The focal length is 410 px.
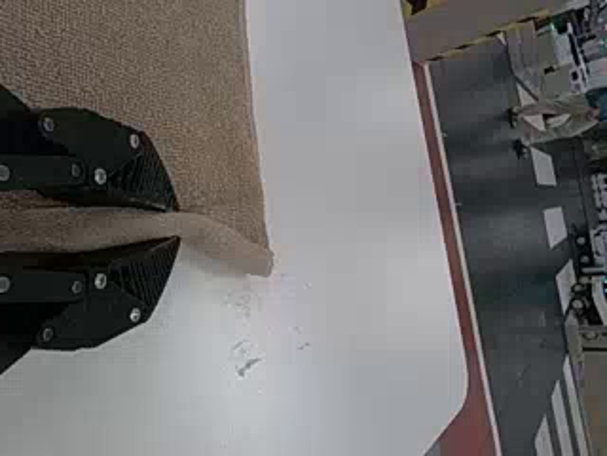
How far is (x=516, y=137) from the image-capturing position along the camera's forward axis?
5.262m

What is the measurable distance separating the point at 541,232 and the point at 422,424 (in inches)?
234.38

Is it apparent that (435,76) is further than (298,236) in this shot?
Yes

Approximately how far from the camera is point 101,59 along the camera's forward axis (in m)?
0.188

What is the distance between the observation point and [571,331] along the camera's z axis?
5607 mm

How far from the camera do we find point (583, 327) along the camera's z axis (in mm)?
5755

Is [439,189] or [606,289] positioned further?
[606,289]

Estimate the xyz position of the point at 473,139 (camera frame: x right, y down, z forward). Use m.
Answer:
(1.538, -0.800, 3.692)

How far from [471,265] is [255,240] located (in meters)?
3.136

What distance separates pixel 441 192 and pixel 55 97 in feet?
9.319

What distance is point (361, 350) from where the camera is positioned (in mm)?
315

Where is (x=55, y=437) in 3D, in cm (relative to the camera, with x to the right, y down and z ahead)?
(-9.4, 7.9, 15.6)

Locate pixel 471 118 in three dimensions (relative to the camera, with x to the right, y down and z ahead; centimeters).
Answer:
(153.7, -99.9, 372.8)

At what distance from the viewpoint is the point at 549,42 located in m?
5.994

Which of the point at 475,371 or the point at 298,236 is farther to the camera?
the point at 475,371

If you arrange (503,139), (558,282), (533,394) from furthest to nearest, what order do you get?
1. (558,282)
2. (503,139)
3. (533,394)

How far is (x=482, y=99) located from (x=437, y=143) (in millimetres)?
1710

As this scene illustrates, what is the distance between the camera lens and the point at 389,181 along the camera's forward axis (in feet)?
1.294

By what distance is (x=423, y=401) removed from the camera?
1.241ft

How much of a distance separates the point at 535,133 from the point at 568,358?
333.3 cm

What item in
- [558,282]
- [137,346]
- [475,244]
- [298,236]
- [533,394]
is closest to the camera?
[137,346]

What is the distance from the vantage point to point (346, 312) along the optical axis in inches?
12.11

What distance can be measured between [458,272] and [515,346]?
136.3cm
